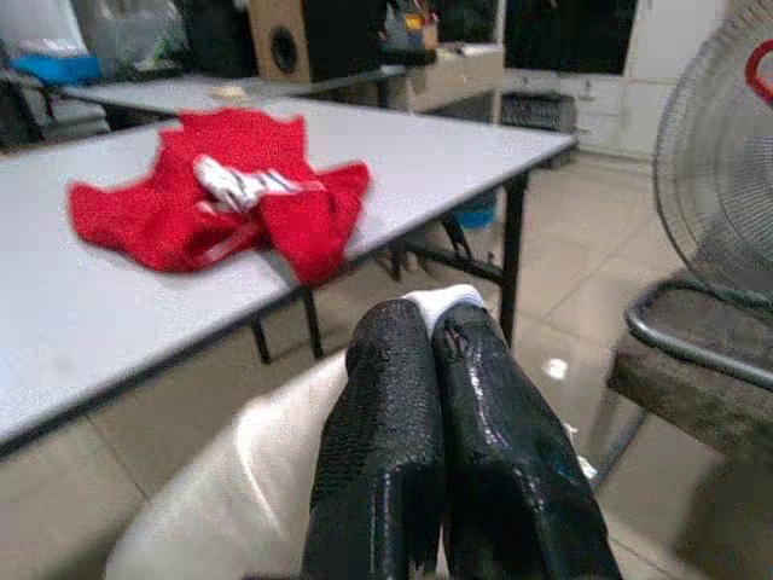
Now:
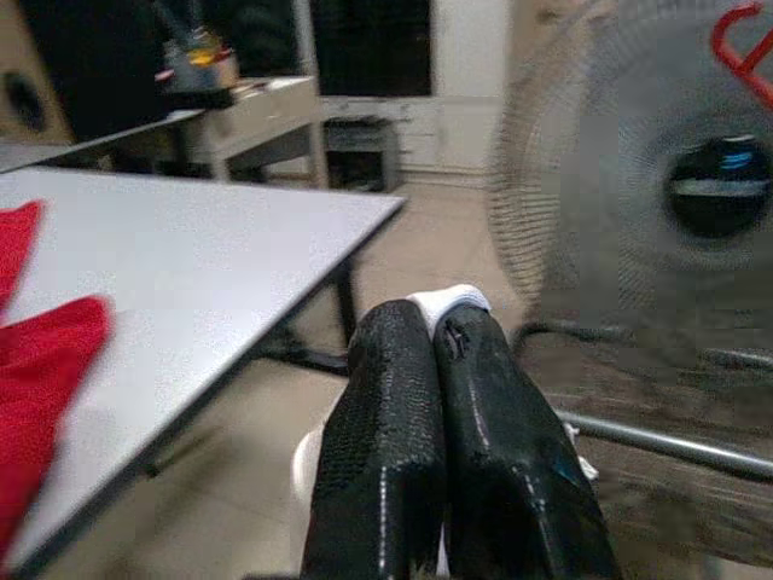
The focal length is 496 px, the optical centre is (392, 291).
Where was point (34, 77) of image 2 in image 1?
[293, 28]
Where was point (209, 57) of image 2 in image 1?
[420, 20]
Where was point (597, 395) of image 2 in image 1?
[728, 342]
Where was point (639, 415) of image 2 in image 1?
[768, 363]
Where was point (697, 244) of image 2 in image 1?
out of view
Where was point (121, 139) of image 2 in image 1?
[343, 85]
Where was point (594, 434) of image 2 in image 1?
[716, 368]
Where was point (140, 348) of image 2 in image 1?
[384, 195]
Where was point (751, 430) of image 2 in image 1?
out of view
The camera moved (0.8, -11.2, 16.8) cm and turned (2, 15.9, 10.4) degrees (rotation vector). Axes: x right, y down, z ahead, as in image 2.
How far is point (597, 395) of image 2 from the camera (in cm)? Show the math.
In image 1: (728, 342)
Lens distortion: small
Without the rotation = (728, 342) rotated by (-2, -15.9, -10.4) degrees = (561, 310)
Parallax in y = 310 - 395 = -85 px
Pixels from centre = 310 - 291 = 19 px
Depth = (focal length * move down - pixels from centre * move ahead) / parallax = (496 * (-11.2) - 19 * 16.8) / (-85) = (-5555.2 - 319.2) / (-85) = -5874.4 / (-85) = 69.1 cm
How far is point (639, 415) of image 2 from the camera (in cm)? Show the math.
In image 1: (768, 363)
Lens distortion: small
Without the rotation = (768, 363) rotated by (-2, -15.9, -10.4) degrees = (593, 321)
Parallax in y = 321 - 415 = -94 px
Pixels from centre = 321 - 291 = 30 px
Depth = (focal length * move down - pixels from centre * move ahead) / parallax = (496 * (-11.2) - 30 * 16.8) / (-94) = (-5555.2 - 504) / (-94) = -6059.2 / (-94) = 64.5 cm
